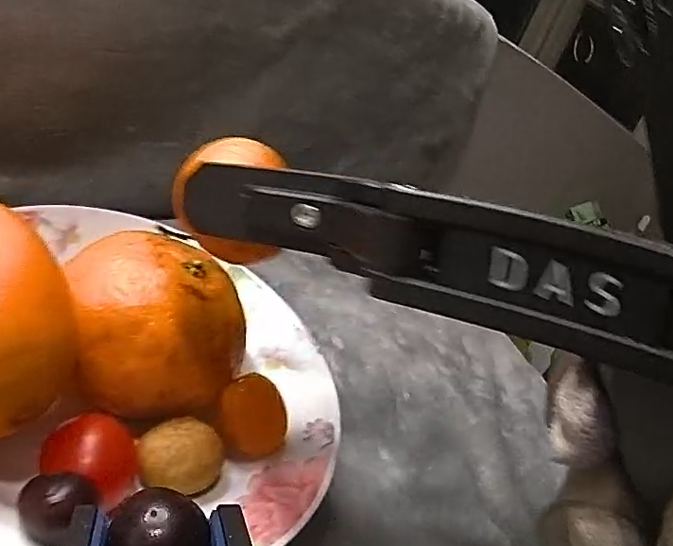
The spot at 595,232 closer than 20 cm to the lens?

yes

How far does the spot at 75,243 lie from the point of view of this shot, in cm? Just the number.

24.3

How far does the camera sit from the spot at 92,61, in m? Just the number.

0.242

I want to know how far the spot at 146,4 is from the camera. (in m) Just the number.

0.243

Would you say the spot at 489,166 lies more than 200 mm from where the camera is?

yes

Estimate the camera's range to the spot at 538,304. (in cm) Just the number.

8.9

